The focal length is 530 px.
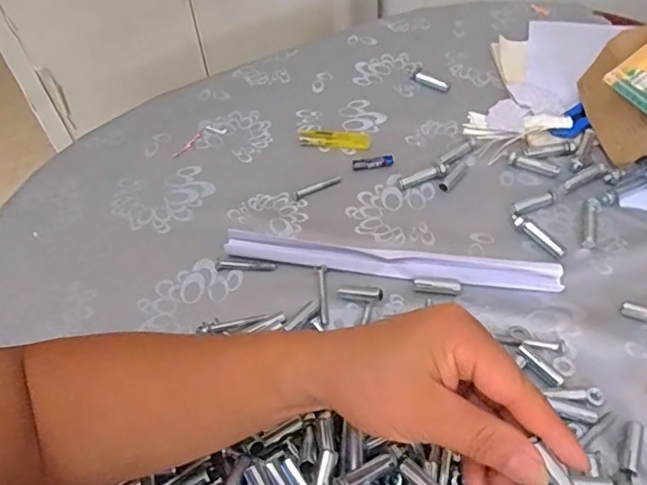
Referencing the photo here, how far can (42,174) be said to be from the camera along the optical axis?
567 millimetres

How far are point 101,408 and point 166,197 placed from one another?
0.27m

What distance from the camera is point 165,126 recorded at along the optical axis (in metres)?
0.61

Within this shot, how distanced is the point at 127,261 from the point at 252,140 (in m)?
0.20

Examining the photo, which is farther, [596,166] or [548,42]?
[548,42]

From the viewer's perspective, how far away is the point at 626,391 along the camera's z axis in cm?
40.2

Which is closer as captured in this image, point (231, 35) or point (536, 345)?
point (536, 345)

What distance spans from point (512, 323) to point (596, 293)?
7.8 centimetres

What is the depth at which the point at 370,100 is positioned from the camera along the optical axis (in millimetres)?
625

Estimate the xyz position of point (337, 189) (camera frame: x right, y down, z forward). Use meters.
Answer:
(0.014, -0.054, 0.538)

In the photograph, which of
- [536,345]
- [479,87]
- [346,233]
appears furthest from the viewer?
[479,87]

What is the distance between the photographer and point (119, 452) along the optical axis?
1.030 ft

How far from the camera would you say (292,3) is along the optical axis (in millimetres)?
1266

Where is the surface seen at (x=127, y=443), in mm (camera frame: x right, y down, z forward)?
(-120, 122, 313)

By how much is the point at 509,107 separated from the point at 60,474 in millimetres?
549

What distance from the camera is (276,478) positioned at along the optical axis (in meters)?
0.34

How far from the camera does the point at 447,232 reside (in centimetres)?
49.8

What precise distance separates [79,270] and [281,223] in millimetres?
197

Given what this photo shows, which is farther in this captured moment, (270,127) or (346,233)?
(270,127)

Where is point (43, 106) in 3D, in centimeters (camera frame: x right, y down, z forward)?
(-62.4, -30.4, 115.0)

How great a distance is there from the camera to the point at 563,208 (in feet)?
1.69

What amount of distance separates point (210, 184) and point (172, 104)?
0.483 ft

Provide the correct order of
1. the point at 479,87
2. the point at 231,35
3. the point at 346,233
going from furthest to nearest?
the point at 231,35 → the point at 479,87 → the point at 346,233
